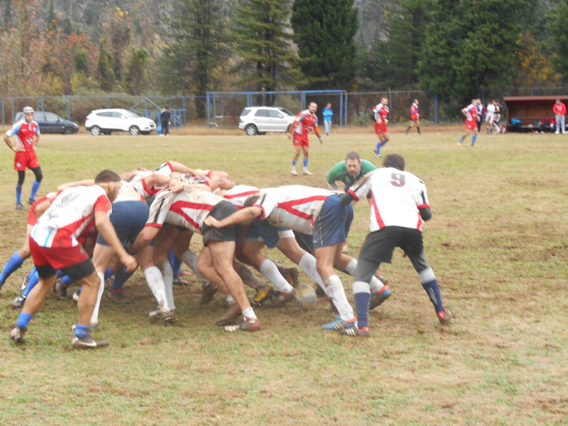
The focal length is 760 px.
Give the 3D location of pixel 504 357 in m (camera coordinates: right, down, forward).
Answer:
(1.88, 1.23, 6.47)

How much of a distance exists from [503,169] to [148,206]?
45.7 ft

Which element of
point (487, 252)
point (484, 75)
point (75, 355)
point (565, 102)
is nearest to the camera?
point (75, 355)

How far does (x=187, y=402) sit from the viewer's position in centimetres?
548

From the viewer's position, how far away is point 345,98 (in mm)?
45785

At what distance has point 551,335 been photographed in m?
7.12

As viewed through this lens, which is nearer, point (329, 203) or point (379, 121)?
point (329, 203)

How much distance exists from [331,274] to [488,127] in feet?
106

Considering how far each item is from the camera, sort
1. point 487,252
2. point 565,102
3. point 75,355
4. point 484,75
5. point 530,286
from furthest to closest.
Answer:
point 484,75
point 565,102
point 487,252
point 530,286
point 75,355

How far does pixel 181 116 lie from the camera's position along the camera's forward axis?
159 feet

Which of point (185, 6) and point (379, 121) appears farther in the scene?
point (185, 6)

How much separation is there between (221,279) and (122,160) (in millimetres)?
16066

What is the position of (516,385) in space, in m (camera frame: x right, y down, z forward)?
(1.77, 1.31, 5.78)

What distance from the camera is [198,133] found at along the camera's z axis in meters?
43.2

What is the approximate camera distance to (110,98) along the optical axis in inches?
1916

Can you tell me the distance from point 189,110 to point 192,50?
5316 mm

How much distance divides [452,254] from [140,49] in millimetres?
55201

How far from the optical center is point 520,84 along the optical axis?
49.7 meters

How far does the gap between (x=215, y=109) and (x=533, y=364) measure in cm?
4284

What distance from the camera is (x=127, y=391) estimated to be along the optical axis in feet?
18.7

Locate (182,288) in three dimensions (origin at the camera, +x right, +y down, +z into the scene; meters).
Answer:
(-1.24, 0.92, 9.24)

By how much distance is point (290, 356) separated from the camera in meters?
6.56
